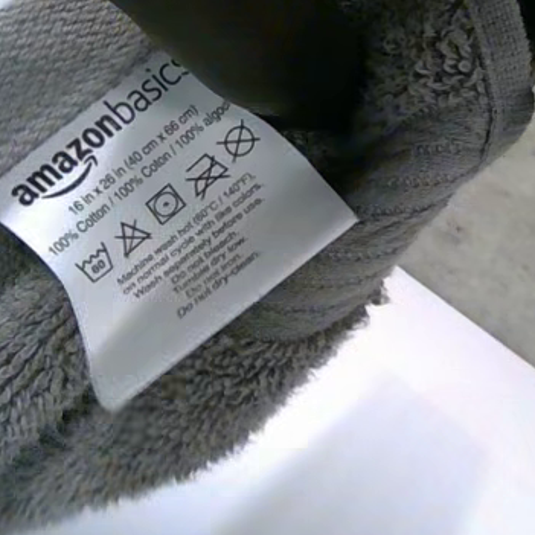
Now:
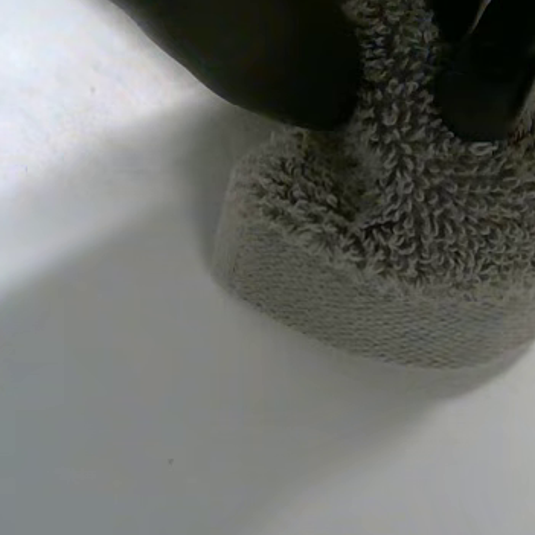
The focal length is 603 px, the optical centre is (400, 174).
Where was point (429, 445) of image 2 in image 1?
out of view
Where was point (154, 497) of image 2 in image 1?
out of view
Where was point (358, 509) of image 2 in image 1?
out of view
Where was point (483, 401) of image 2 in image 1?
out of view
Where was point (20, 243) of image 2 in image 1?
out of view
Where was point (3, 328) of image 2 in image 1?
out of view
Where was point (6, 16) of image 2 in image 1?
out of view
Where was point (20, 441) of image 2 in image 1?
out of view
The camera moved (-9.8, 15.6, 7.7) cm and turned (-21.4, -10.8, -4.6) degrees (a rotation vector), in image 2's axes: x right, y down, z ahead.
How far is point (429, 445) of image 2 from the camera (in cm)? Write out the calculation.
Same point in image 1: out of view, so can't triangulate
Depth by eye ≈ 12.3 cm
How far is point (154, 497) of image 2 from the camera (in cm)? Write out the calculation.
Same point in image 1: out of view, so can't triangulate
Depth by eye ≈ 10.1 cm
